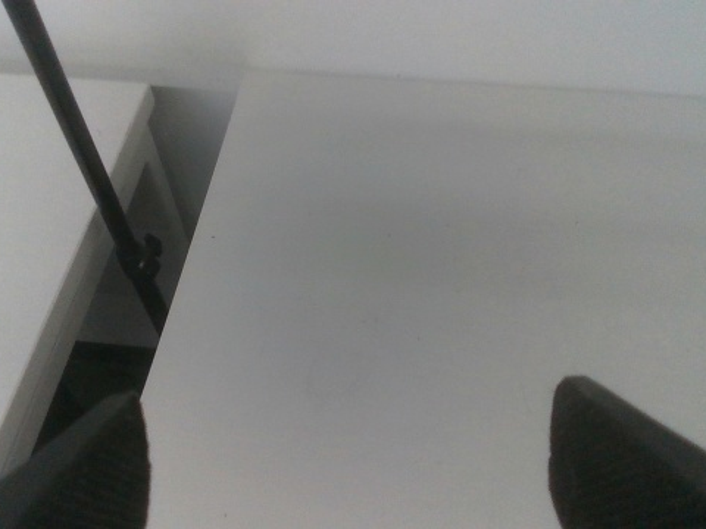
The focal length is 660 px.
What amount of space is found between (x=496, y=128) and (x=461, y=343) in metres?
0.24

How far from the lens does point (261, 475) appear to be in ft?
1.52

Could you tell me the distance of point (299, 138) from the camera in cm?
65.4

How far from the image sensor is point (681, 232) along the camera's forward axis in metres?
0.57

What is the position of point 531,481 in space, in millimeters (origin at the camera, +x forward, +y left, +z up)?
(452, -121, -147)

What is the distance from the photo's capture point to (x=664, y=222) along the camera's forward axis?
57.4 centimetres

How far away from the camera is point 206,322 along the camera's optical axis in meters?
0.53

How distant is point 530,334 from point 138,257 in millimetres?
343

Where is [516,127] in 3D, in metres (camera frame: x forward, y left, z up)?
(0.649, -0.159, 0.133)

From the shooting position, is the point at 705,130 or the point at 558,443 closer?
the point at 558,443

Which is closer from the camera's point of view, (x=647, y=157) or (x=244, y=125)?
(x=647, y=157)

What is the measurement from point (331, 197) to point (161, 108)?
293 millimetres

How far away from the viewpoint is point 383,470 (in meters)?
0.46

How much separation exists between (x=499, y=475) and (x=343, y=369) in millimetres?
134

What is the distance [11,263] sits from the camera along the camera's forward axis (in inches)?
21.43

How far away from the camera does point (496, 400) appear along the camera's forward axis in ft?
1.60

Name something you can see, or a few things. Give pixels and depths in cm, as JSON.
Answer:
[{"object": "dark thin rod", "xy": [84, 147], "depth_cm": 51.2}]

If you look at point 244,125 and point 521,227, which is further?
point 244,125
